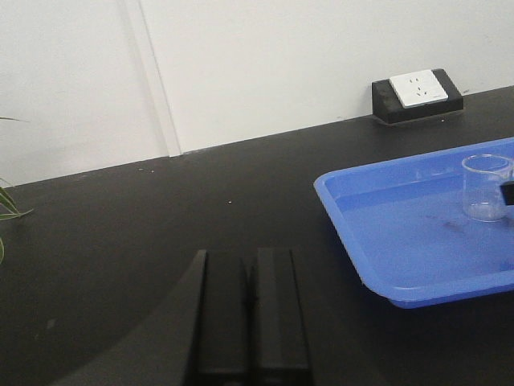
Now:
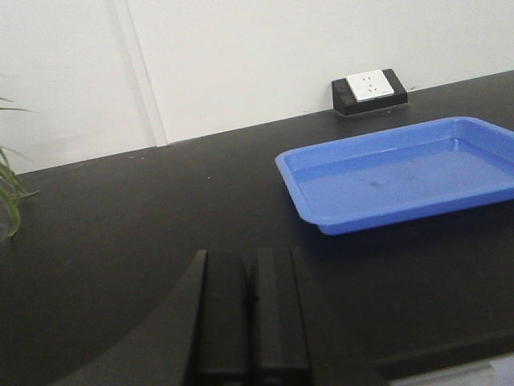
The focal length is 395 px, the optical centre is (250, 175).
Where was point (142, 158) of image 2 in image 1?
[152, 170]
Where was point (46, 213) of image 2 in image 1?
[37, 242]
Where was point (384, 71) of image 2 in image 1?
[434, 71]
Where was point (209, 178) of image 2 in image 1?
[230, 202]
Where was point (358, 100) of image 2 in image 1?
[405, 105]
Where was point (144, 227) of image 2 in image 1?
[150, 271]
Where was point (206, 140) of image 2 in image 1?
[224, 150]
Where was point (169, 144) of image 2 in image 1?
[183, 154]
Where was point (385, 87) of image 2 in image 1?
[436, 90]
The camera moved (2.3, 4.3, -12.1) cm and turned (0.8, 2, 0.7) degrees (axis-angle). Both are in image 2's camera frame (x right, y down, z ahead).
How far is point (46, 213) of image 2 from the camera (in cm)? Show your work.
Same point in image 1: (37, 242)
Lens distortion: small
With the camera's turn undone = (37, 242) rotated by (-0.8, -2, -0.7) degrees = (19, 252)
Disparity in y = 252 - 213 = 39 px
Pixels from centre = 252 - 175 = 77 px
Depth = (focal length · move down - pixels from centre · move ahead) / disparity = (395 · 4.3 - 77 · (-12.1)) / 39 = (1698.5 - (-931.7)) / 39 = 2630.2 / 39 = 67.4 cm
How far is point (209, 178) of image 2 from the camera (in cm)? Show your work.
Same point in image 1: (230, 202)
Lens distortion: small
With the camera's turn undone = (230, 202) rotated by (-0.8, -2, -0.7) degrees = (216, 208)
Disparity in y = 208 - 178 = 30 px
Pixels from centre = 208 - 175 = 33 px
Depth = (focal length · move down - pixels from centre · move ahead) / disparity = (395 · 4.3 - 33 · (-12.1)) / 30 = (1698.5 - (-399.3)) / 30 = 2097.8 / 30 = 69.9 cm
